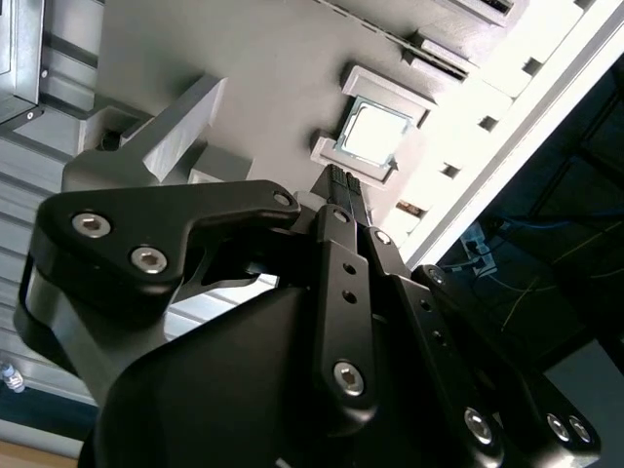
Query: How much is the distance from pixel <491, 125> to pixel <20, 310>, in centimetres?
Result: 27.0cm
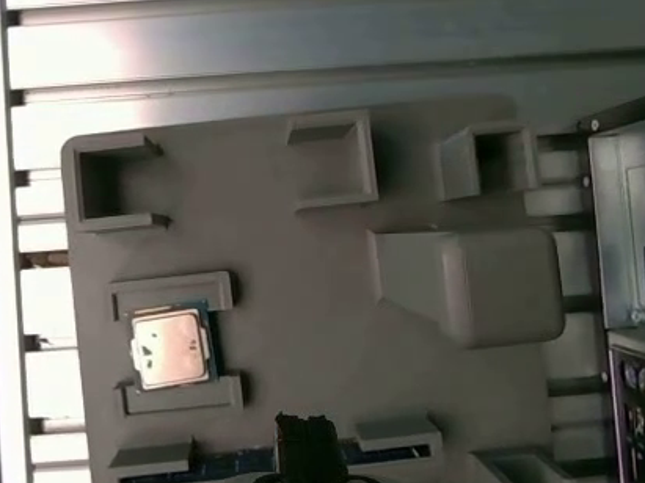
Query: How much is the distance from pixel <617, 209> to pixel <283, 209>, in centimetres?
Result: 15.9cm
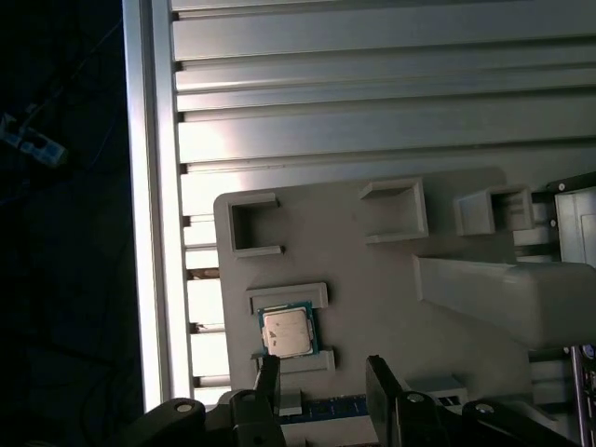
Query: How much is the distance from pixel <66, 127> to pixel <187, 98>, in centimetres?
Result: 103.8cm
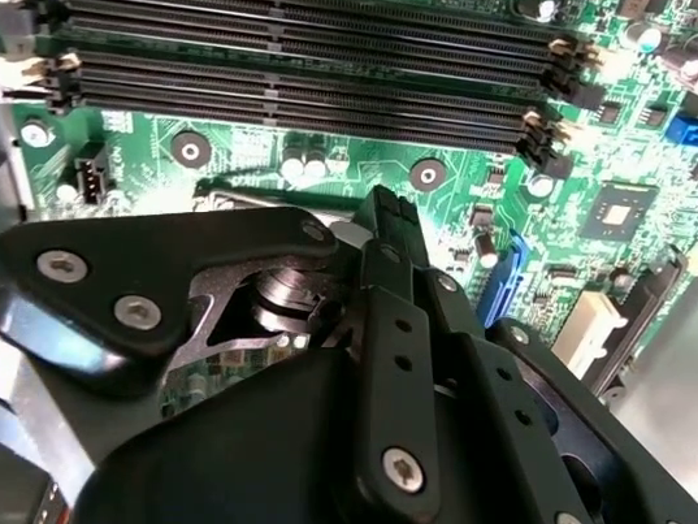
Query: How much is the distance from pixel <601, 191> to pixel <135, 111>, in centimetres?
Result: 15.2cm
